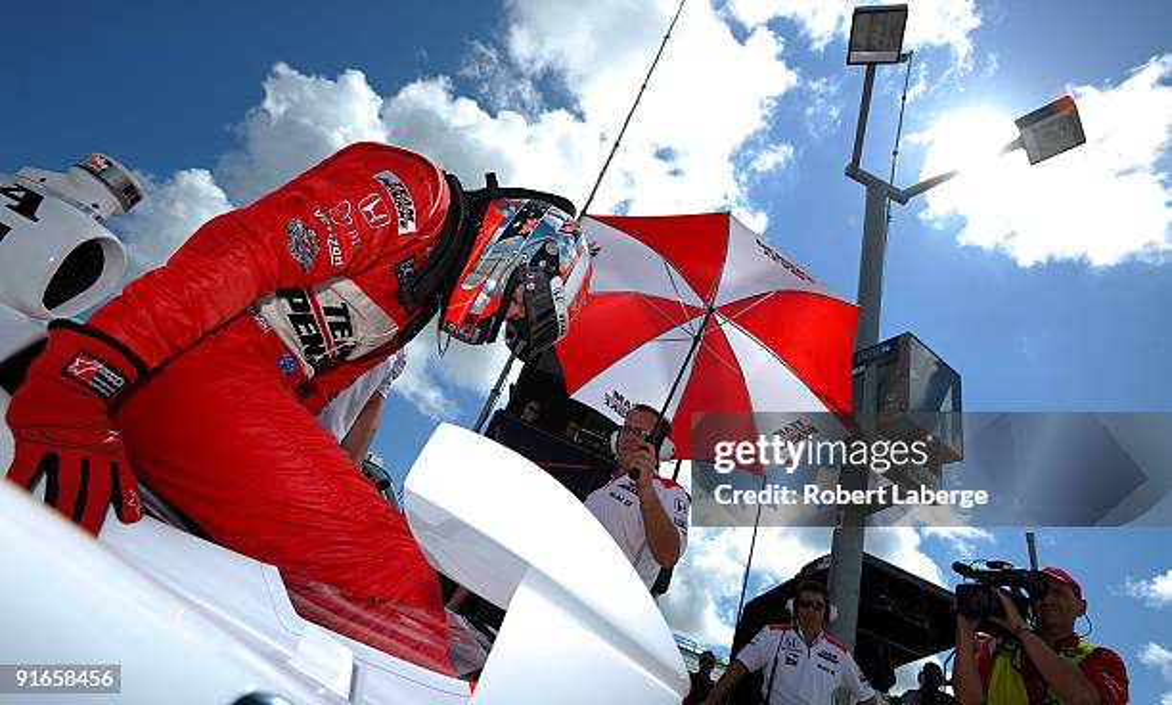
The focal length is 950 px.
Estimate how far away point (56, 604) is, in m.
1.182
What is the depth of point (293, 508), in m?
1.654
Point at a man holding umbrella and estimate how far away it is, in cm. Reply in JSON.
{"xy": [642, 499], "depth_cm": 334.9}
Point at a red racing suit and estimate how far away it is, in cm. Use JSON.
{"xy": [276, 374], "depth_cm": 180.8}
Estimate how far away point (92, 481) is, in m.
1.397
